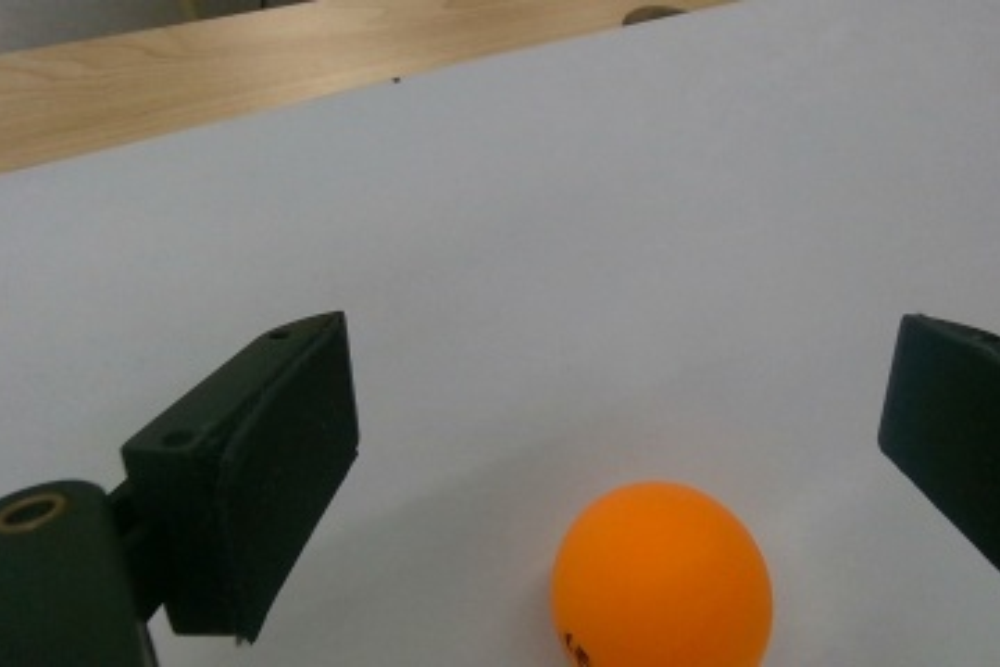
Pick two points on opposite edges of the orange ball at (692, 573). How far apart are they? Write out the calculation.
Physical span: about 3.8 cm
Endpoints: (554, 573), (768, 573)
Span in pixels = 768 - 554 = 214 px
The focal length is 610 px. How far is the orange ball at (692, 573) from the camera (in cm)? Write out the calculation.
Depth = focal length * physical span / span in pixels = 610 * 3.8 / 214 = 10.8 cm
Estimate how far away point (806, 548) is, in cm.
14.1
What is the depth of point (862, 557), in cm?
14.1
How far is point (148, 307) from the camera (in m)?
0.16
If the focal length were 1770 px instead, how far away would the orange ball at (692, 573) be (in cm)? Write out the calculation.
Depth = focal length * physical span / span in pixels = 1770 * 3.8 / 214 = 31.4 cm
